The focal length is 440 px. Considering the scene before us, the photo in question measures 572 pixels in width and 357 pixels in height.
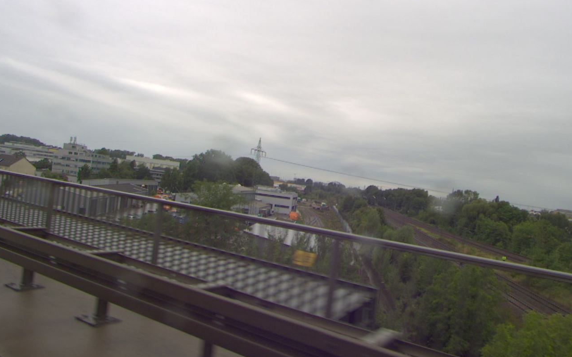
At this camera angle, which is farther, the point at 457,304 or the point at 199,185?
the point at 457,304

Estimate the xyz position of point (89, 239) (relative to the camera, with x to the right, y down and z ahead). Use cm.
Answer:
(-300, 91, 701)

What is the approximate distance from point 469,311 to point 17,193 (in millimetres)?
44327

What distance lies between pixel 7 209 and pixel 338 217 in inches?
935

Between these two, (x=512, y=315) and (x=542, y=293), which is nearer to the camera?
(x=512, y=315)

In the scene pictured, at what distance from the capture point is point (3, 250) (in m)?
4.40

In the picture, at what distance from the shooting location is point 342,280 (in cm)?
2680

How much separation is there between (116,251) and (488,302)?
153ft

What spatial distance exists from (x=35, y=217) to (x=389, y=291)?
243 ft

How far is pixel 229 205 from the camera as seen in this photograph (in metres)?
39.4

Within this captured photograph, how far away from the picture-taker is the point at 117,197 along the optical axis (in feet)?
17.9

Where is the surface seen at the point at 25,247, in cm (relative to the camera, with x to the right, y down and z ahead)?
(-229, 60, 408)

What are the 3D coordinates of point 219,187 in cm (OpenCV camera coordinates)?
(-553, 81, 3822)

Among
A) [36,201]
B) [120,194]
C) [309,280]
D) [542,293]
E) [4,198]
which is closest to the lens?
[120,194]

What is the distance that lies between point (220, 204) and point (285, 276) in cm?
1717

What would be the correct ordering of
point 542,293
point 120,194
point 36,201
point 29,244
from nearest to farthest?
point 29,244
point 120,194
point 36,201
point 542,293

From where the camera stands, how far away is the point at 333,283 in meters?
26.7

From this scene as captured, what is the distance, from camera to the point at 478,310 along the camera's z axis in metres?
42.5

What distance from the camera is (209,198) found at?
4034cm

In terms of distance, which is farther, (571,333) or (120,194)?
(571,333)

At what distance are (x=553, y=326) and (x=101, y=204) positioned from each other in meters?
33.3

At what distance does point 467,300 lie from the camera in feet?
143

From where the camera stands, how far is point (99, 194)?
18.7ft
